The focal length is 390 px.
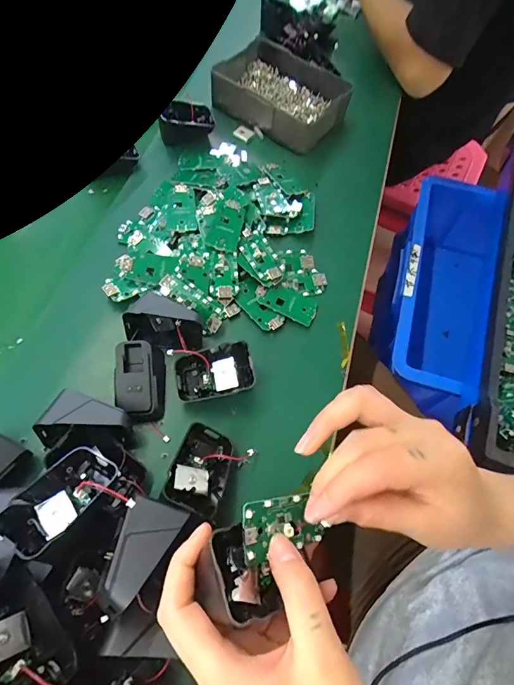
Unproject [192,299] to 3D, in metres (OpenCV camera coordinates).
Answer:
(-0.062, -0.042, 0.380)

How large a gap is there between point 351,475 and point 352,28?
28.92 inches

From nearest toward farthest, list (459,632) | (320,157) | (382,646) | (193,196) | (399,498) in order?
1. (399,498)
2. (459,632)
3. (382,646)
4. (193,196)
5. (320,157)

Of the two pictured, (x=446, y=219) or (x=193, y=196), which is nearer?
(x=193, y=196)

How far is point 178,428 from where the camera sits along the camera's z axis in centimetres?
34.4

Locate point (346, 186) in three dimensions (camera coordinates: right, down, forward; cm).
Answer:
(11.1, -19.3, 48.8)

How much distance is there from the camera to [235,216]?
414 mm

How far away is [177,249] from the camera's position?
1.346ft

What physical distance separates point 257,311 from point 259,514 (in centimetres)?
21.3

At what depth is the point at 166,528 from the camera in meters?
0.257

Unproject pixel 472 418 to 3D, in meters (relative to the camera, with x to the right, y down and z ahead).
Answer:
(0.231, 0.081, 0.422)

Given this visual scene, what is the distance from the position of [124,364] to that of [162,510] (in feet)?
0.410

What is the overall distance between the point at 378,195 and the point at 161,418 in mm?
365

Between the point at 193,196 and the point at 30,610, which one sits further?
the point at 193,196

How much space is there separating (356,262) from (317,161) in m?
0.158

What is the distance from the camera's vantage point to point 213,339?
0.386 m

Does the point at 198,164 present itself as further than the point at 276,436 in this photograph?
Yes

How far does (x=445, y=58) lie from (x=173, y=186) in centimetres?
43.7

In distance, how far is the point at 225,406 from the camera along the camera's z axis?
357 millimetres

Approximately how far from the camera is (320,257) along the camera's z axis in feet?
1.420

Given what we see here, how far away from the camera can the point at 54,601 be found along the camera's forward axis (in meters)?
0.245

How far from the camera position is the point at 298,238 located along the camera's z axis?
0.441 m

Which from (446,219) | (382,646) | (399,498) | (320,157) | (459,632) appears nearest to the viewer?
(399,498)
